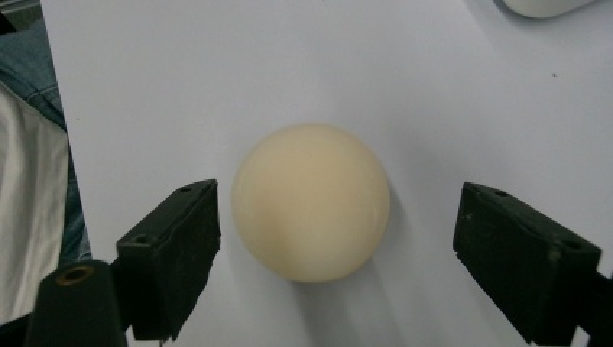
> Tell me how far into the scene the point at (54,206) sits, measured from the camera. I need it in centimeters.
26.6 centimeters
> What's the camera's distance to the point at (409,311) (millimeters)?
149 millimeters
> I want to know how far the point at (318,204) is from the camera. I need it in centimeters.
12.3 centimeters
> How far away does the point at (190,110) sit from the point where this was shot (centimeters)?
17.5 centimeters
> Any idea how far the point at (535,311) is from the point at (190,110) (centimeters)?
17.0 centimeters
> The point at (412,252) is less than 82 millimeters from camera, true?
Nope
